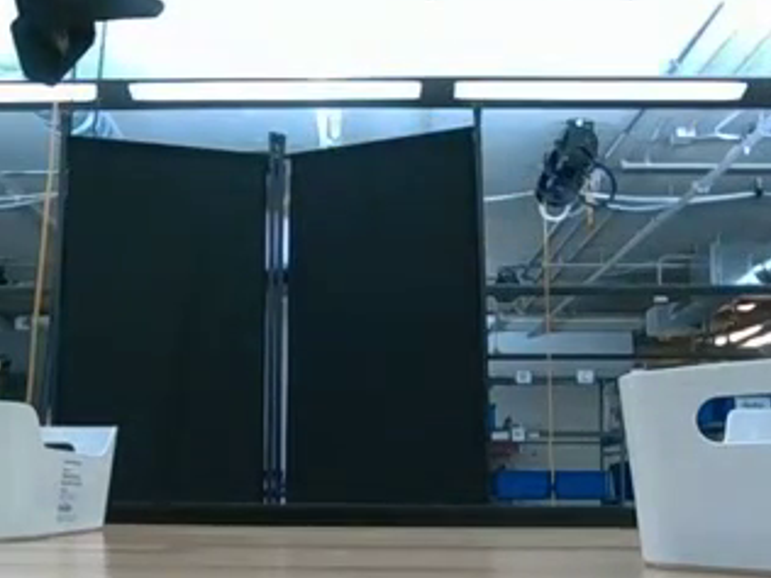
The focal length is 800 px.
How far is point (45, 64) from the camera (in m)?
0.51
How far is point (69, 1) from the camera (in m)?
0.47
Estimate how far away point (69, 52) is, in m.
0.54
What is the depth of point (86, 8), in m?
0.47
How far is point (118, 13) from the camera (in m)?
0.47
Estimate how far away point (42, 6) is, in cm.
47.1
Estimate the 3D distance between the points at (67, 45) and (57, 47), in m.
0.007
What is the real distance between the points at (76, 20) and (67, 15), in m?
0.006
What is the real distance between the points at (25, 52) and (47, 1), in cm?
4.8
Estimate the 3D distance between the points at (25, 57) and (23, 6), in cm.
3.3
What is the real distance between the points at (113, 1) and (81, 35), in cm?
9.3
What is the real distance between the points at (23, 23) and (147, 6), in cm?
8.8
